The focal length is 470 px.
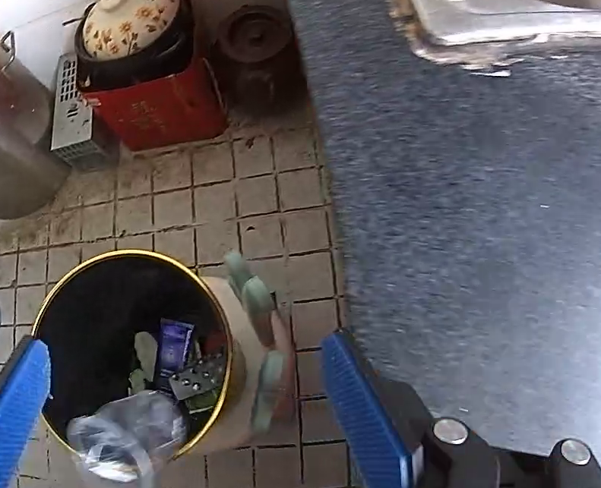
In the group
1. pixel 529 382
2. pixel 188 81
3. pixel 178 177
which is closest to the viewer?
pixel 529 382

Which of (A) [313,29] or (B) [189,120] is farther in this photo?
(B) [189,120]

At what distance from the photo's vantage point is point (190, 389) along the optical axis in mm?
637

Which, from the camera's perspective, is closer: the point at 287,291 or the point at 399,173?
the point at 399,173

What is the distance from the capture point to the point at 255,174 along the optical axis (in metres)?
1.048

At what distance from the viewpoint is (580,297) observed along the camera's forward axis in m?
0.183

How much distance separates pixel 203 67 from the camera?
0.893 m

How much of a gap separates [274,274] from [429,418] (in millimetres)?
898

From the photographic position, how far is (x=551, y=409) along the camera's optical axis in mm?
172

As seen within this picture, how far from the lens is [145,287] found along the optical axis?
1.926ft

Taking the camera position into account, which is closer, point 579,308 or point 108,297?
point 579,308

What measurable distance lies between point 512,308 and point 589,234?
55 mm

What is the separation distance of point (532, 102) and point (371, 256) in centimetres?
11.7

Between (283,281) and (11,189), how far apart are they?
0.691m

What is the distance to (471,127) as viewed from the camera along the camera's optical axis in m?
0.207

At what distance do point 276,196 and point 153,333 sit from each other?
0.458 m

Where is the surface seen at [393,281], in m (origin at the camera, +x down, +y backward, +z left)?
(0.016, -0.193, -0.040)

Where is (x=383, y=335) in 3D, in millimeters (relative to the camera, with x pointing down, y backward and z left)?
(37, -188, -35)

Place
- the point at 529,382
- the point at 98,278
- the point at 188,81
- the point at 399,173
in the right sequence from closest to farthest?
1. the point at 529,382
2. the point at 399,173
3. the point at 98,278
4. the point at 188,81

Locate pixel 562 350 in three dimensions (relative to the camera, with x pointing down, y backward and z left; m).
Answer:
(0.046, -0.178, -0.118)

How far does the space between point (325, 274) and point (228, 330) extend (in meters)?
0.523

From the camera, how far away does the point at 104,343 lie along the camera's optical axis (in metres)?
0.611

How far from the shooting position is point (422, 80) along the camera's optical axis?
0.215m
